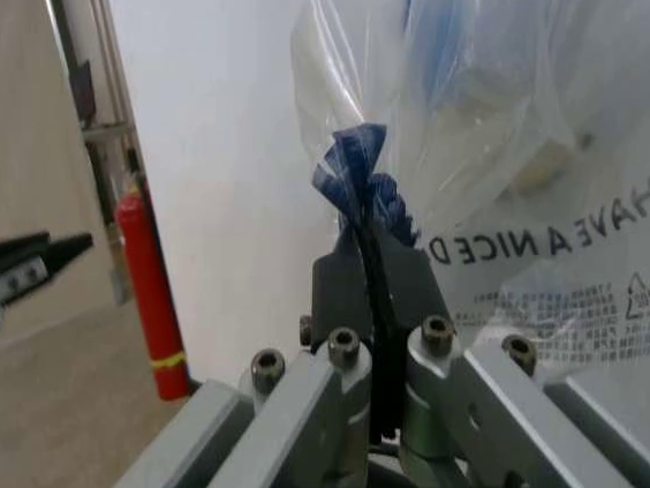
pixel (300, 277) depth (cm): 68
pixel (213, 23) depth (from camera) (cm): 65
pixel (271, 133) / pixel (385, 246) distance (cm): 54
